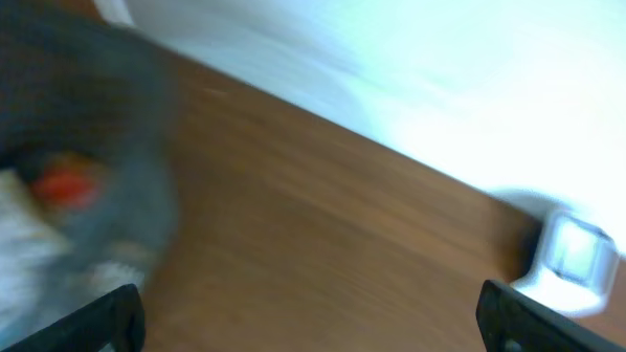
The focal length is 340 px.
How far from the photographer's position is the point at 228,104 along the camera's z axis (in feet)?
1.881

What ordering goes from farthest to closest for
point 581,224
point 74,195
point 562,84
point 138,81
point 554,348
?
1. point 138,81
2. point 581,224
3. point 74,195
4. point 562,84
5. point 554,348

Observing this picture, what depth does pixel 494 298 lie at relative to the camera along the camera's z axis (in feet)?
0.282

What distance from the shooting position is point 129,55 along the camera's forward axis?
582mm

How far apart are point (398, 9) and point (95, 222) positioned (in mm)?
384

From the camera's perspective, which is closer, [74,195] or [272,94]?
[74,195]

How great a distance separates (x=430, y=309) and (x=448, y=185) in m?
0.205

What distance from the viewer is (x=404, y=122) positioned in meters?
0.520

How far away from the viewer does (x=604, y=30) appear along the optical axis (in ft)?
1.023

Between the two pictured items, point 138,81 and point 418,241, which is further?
point 138,81

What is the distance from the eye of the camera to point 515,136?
0.453 meters

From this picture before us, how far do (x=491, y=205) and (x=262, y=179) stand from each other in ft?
1.259

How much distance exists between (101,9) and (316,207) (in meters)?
0.509

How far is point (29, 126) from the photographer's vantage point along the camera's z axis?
1.457 ft

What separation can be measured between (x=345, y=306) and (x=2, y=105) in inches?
19.86

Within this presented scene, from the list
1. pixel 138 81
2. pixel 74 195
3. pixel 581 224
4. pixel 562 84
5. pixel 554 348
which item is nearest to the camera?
pixel 554 348

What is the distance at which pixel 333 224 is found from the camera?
0.515 m

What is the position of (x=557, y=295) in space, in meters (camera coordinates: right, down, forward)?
(0.347, 0.170, 0.474)

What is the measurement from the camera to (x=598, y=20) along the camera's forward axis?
0.308 meters

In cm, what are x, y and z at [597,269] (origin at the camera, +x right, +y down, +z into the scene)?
(39.8, 13.1, 46.8)

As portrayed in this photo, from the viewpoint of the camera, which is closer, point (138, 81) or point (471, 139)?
point (471, 139)

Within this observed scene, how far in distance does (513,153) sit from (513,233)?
0.152 meters

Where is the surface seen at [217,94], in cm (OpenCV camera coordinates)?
(-16.2, -13.8, 57.8)
